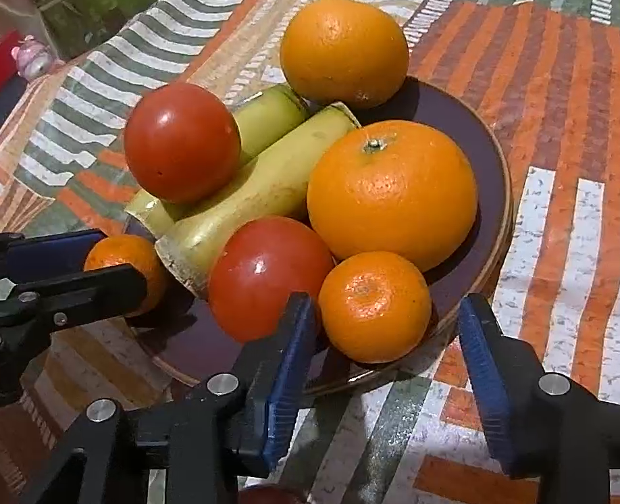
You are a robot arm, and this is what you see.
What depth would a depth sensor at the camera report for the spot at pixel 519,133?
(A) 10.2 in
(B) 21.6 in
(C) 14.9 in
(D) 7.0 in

(D) 7.0 in

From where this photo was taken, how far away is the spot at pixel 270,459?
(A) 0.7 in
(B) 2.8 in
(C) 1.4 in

(B) 2.8 in

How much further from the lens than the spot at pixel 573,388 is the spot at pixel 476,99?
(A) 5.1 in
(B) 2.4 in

(A) 5.1 in

